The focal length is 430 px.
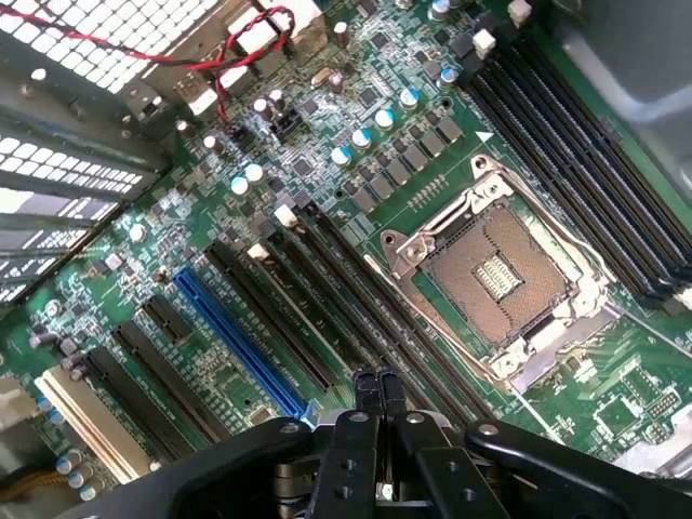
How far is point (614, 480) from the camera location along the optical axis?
0.082 metres

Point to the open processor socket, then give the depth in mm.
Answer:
(498,270), 205 mm

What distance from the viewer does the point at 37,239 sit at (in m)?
0.181

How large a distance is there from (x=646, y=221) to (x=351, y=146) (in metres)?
0.143

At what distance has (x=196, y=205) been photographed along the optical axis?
0.685ft

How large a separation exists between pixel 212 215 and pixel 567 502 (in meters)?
0.181

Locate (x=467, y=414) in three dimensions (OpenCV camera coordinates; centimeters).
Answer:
(6.0, 7.4, 20.8)

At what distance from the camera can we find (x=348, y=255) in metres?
0.201

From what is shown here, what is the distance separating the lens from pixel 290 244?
0.203 m

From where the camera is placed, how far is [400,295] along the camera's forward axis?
0.680 ft

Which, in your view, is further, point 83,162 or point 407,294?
point 407,294

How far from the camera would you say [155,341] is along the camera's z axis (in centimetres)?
21.4

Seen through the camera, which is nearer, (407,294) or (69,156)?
(69,156)

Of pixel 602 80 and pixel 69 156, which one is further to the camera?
pixel 602 80

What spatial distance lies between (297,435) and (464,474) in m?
0.039

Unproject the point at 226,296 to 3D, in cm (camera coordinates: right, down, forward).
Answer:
(-5.9, 1.6, 21.1)

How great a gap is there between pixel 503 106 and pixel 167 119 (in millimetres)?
159

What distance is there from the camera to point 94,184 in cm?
17.0
